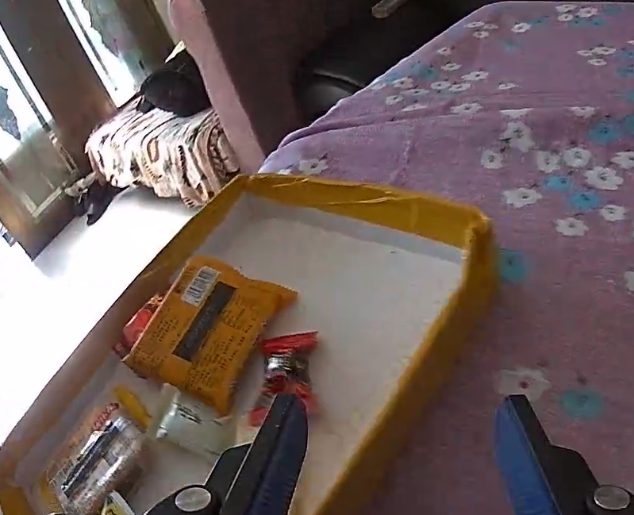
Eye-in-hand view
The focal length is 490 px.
Question: Which is the closer of the two, point column 29, row 205 or the spot at column 623, row 210?
Answer: the spot at column 623, row 210

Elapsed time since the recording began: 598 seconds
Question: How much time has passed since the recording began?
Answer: 598 seconds

Question: What's the camera's distance to point column 190, row 352?
Answer: 0.9 feet

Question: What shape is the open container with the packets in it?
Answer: It is a shallow rectangular box with low sides.

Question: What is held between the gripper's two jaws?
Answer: Nothing, the jaws are open

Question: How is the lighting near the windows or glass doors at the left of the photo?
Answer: It is very bright there, with the floor washed out to white.

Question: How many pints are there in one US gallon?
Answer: 8 pints

